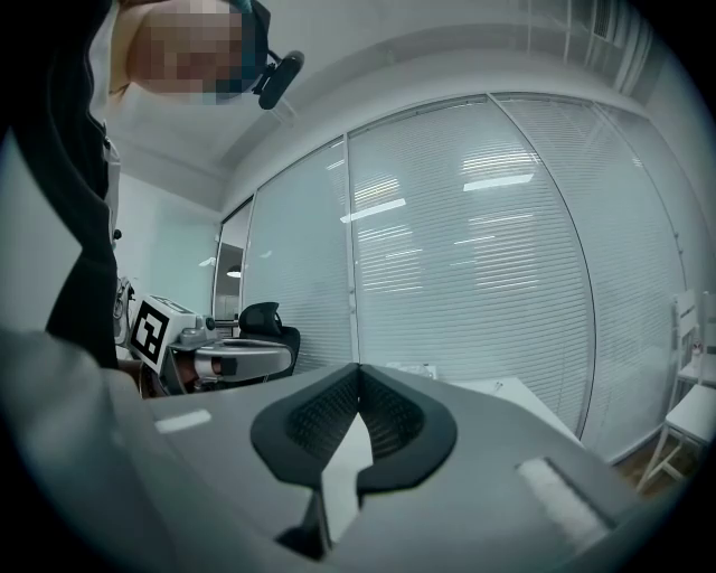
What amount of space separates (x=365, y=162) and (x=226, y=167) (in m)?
2.464

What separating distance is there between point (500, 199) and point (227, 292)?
8.897 feet

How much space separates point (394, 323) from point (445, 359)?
0.871 feet

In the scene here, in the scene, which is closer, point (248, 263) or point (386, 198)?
point (386, 198)

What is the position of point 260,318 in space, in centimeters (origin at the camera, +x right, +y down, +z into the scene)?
(-52.9, 17.1, 78.8)

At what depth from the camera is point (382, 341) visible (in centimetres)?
74.6

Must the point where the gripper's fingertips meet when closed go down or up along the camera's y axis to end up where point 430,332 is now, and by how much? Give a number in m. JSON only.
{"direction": "down", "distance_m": 0.147}

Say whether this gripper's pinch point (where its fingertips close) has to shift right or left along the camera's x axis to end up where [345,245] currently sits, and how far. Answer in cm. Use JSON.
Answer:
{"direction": "left", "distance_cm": 8.9}

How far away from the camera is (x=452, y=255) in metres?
0.668

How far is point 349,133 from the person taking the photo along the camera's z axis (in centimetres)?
102.6

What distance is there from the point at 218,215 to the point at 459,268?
107.48 inches

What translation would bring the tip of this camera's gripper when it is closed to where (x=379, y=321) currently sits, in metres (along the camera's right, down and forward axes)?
(0.084, 0.115, 0.658)

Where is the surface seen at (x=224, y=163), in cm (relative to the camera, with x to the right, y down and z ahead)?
(-207.2, -181.3, 178.7)

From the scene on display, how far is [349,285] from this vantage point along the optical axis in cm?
83.8

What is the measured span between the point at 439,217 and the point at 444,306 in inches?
15.72

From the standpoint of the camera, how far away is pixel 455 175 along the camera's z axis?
0.691m

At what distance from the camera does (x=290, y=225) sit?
1.119 meters

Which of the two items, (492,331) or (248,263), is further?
(248,263)

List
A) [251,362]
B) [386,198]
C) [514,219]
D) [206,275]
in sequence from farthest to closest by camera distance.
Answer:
[206,275] > [386,198] > [514,219] > [251,362]

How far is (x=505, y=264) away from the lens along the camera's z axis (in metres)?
0.565

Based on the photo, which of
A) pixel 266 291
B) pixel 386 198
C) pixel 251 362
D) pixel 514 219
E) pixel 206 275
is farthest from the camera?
pixel 206 275

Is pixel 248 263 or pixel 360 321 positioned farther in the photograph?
pixel 248 263

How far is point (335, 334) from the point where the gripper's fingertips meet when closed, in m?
0.780

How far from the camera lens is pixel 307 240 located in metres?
1.025

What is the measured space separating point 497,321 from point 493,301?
8.0cm

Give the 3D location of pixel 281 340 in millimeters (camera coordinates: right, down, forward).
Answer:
(-396, 270, 755)

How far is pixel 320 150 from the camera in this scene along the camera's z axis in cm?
113.0
